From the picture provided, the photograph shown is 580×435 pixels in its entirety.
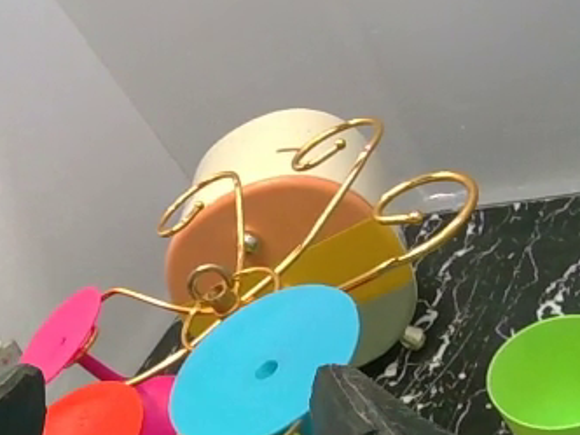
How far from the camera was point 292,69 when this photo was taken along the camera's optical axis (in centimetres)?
89.5

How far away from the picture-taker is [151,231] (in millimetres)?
1054

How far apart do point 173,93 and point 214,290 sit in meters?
0.454

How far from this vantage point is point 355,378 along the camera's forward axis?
12.8 cm

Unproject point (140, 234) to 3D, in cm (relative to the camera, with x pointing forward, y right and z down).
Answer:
(103.9, -22.9, 2.7)

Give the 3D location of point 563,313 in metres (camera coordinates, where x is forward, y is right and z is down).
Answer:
(0.657, 0.251, 0.090)

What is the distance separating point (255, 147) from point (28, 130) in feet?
1.339

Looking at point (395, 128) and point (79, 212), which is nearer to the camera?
point (395, 128)

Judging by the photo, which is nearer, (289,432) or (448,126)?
(289,432)

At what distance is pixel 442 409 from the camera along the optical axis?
2.076 ft

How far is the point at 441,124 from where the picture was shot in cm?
85.0

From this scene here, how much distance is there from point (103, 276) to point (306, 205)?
0.478 meters

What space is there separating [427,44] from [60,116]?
0.501 metres

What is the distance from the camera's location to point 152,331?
1033 millimetres

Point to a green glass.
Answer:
(572, 399)

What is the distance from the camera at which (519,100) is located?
2.568 feet

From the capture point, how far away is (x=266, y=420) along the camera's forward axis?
0.209 metres

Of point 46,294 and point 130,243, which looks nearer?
point 46,294
